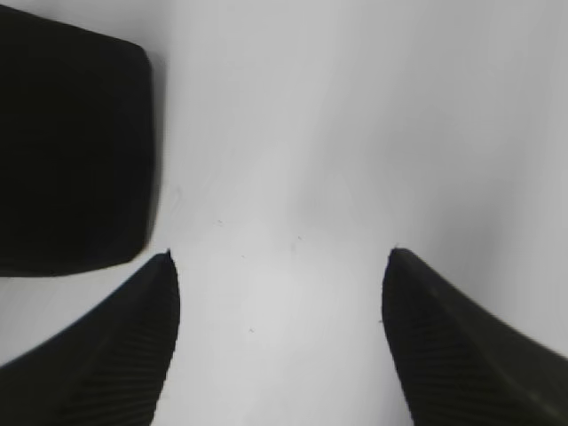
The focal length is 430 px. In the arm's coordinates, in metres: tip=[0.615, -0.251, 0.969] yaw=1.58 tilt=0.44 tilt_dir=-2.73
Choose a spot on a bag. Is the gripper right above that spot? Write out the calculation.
Bag: pixel (71, 141)
Where the gripper would land: (325, 228)
Offset right in the picture ≈ -0.132 m
Offset up in the picture ≈ 0.053 m
Picture right, in the arm's axes = (cos(yaw), sin(yaw)) = (cos(1.58), sin(1.58)) = (-0.009, 1.000)
Picture up, in the arm's axes = (-sin(yaw), cos(yaw)) = (-1.000, -0.009)
Move = offset right × picture right + offset up × picture up = -0.132 × (-0.009, 1.000) + 0.053 × (-1.000, -0.009) = (-0.052, -0.132) m
Target = tip + move = (0.615, -0.251) + (-0.052, -0.132) = (0.563, -0.383) m
Distance to move = √((-0.052)² + (-0.132)²) = 0.142 m
Lined up (within 0.02 m)? 0.142 ≥ 0.02, so no
